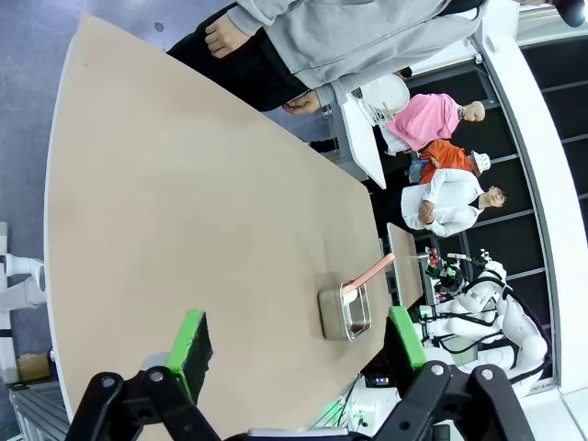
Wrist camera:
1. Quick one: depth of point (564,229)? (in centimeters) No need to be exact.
316 cm.
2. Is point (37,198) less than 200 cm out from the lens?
Yes.
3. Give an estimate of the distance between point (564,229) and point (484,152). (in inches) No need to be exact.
60 in.
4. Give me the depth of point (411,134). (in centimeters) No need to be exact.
255 cm.
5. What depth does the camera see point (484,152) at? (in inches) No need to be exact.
155 in.
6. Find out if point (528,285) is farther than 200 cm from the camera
Yes.
